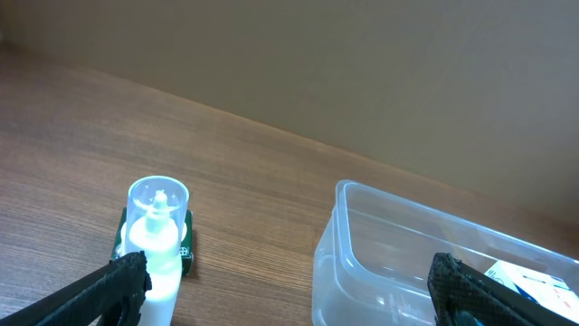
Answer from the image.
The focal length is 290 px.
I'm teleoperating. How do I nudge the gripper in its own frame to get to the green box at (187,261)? left 9.0 cm, down 12.1 cm and forward 12.5 cm
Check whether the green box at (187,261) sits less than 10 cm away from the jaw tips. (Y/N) N
